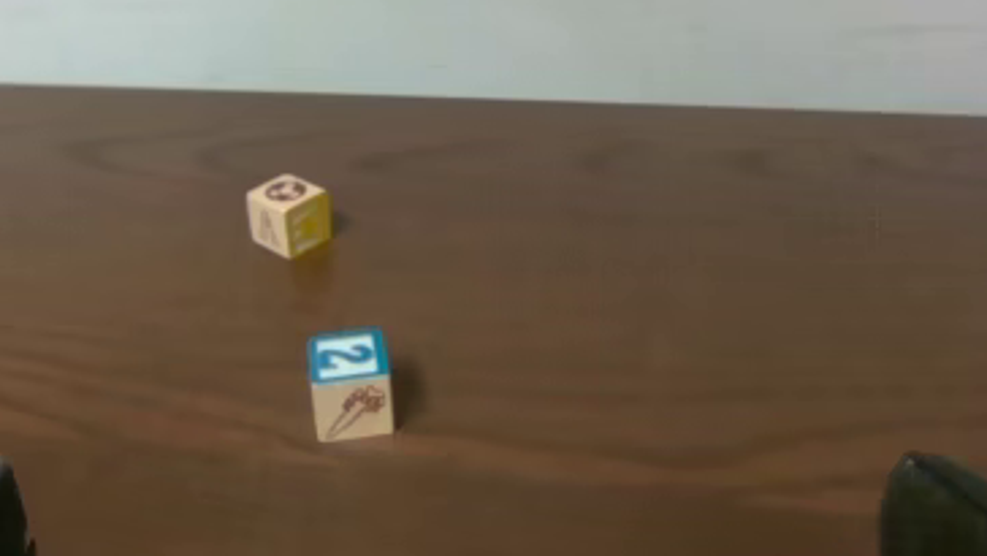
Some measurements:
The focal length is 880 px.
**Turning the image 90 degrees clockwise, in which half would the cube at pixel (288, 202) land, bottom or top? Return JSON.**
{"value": "top"}

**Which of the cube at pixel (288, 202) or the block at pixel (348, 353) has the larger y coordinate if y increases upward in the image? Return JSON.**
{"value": "the cube"}

